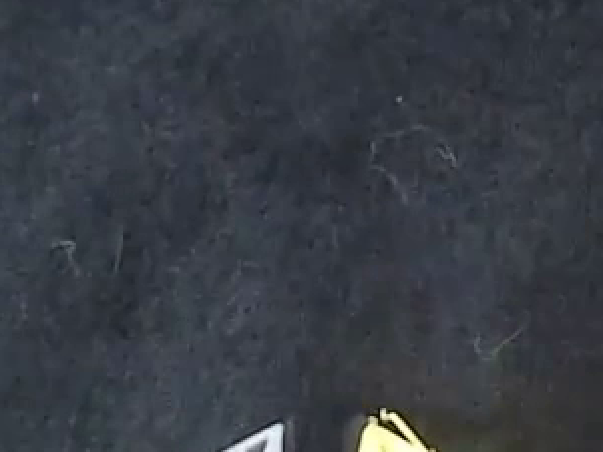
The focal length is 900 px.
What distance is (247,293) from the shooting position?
14.0 centimetres

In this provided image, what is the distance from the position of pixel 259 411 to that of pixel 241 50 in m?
0.057

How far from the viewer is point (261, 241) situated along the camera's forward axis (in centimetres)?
14.1

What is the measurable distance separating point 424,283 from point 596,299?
0.026m

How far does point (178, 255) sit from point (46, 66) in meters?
0.037

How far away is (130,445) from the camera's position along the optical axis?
137mm

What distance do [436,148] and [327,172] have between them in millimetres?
18

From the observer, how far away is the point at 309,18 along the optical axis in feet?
0.486

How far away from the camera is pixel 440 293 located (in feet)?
0.454

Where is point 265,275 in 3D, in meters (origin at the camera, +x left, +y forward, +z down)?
(0.006, 0.140, 0.008)

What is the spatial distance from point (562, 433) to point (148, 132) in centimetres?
7.9

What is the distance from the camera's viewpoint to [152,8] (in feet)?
0.492

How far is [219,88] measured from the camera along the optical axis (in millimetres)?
147

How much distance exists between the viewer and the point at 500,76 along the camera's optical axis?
0.474ft

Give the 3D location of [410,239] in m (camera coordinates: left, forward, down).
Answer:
(-0.017, 0.140, 0.002)

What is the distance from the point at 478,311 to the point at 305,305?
2.7 centimetres

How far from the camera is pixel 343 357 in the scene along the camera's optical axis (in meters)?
0.137

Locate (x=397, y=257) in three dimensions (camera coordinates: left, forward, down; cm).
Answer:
(-1.5, 14.0, 0.5)
